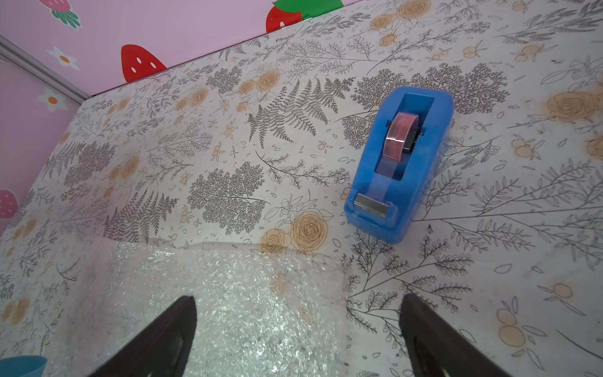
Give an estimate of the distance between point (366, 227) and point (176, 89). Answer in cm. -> 45.8 cm
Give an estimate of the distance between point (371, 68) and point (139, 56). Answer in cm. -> 56.1 cm
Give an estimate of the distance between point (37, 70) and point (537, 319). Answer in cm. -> 102.5 cm
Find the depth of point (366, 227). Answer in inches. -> 7.4 in
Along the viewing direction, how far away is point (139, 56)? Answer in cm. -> 51.5 cm
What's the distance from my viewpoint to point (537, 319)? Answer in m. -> 0.145 m
